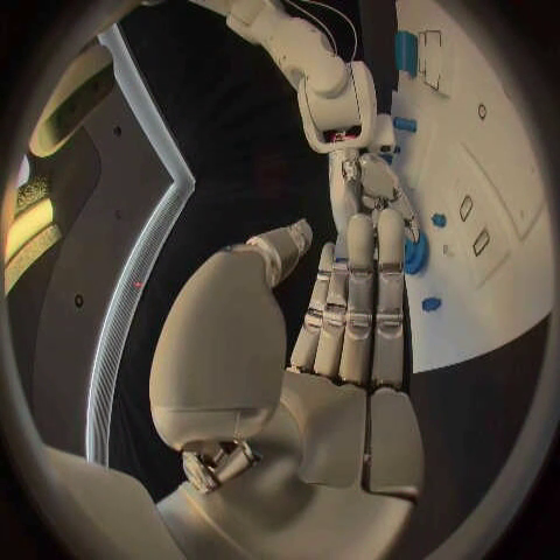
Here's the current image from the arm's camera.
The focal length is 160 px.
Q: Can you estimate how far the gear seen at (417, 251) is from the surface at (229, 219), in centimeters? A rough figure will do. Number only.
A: 99
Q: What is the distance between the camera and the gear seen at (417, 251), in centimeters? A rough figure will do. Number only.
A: 20
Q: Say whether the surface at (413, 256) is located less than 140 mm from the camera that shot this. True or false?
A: false
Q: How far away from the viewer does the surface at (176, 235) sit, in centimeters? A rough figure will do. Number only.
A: 113
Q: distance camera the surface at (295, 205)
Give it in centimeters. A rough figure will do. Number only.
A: 84
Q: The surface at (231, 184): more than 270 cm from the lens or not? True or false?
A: false
